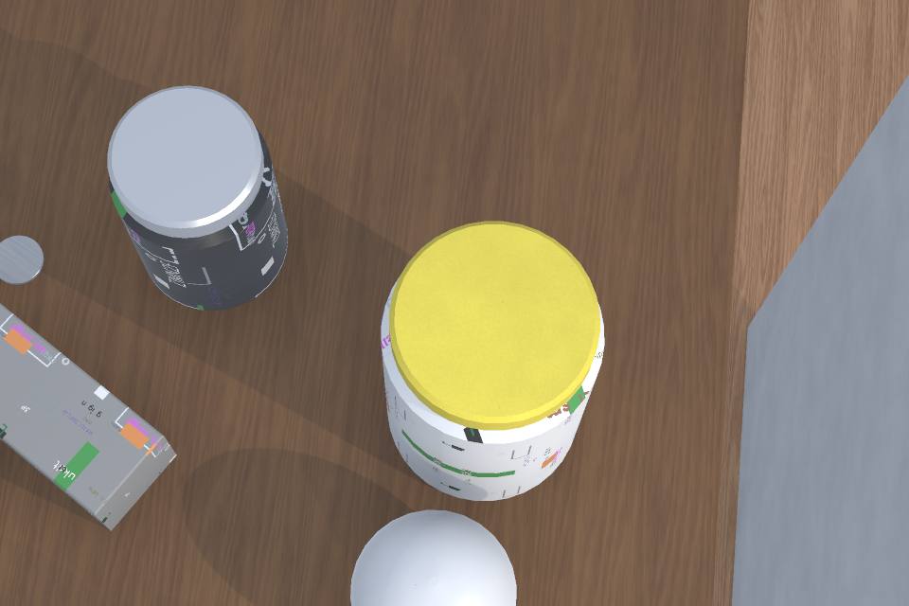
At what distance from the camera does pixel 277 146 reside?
2.530ft

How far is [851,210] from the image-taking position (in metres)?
1.295

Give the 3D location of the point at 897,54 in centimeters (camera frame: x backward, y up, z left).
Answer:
(-183.3, 27.0, -48.0)

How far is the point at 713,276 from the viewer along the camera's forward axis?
2.479 ft

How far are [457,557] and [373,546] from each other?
36 millimetres

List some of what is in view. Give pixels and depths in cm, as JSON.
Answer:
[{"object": "jar", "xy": [490, 358], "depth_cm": 60.1}]

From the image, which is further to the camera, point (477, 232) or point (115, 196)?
point (115, 196)

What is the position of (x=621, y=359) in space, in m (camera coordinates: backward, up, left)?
(-0.743, -0.025, -0.074)

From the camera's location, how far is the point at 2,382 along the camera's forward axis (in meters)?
0.697

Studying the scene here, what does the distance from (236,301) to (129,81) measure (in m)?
0.124

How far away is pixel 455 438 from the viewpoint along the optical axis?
0.615m

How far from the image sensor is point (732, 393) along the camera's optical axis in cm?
171.6

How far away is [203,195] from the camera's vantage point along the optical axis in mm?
649

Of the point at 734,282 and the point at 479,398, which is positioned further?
the point at 734,282

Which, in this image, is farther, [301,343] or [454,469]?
[301,343]

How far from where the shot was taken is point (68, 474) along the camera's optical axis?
26.98 inches

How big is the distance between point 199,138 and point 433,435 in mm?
148

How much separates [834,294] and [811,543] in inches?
7.70
